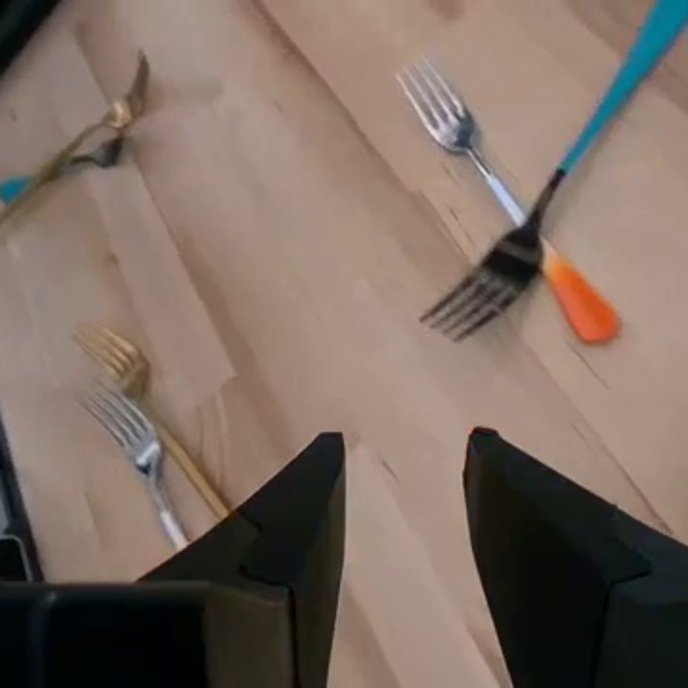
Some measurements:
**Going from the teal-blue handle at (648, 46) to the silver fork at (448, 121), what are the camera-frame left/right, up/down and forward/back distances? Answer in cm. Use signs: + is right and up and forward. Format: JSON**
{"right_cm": -8.2, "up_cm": -1.7, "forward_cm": 4.5}

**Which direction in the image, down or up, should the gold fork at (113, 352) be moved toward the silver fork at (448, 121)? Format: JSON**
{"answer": "up"}

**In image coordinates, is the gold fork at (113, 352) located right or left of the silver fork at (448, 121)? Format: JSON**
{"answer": "left"}

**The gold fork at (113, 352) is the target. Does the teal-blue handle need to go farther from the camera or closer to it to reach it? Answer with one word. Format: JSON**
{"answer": "farther"}

